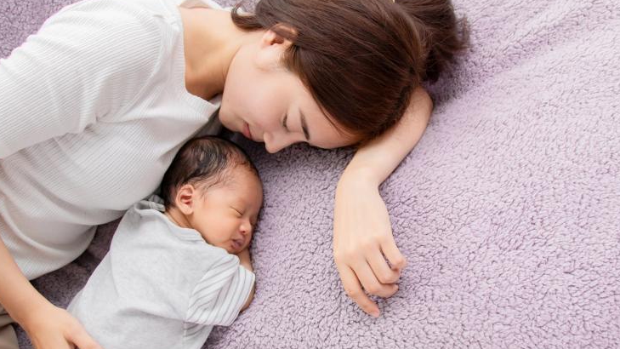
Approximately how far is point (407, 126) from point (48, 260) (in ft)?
2.22

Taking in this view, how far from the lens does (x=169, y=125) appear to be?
1.09 metres

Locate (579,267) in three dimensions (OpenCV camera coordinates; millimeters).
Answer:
(362, 125, 901)

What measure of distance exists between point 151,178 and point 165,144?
6 cm

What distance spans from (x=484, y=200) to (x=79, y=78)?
606mm

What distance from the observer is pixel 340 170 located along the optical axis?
1.13 metres

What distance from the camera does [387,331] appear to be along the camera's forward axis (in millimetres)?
965

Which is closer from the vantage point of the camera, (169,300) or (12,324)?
(169,300)

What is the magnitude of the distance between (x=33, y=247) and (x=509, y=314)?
0.79m

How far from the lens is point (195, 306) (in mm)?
1033

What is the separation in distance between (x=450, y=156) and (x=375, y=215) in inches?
7.1

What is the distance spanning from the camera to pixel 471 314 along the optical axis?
924 mm

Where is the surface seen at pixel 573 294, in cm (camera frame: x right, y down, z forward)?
(35, 16, 89)

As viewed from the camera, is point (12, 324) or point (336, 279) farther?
point (12, 324)

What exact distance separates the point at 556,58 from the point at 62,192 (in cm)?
84

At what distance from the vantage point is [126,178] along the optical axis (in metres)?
1.09

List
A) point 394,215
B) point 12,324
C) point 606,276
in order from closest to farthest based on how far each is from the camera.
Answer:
point 606,276
point 394,215
point 12,324

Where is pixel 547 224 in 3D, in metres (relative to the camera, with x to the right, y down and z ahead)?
(0.33, 0.07, 0.94)

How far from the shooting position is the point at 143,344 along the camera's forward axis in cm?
105

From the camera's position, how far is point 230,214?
1095 mm

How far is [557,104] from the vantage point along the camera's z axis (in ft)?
3.38

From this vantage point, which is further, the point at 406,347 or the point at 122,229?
the point at 122,229

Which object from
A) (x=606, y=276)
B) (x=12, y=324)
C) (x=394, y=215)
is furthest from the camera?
(x=12, y=324)
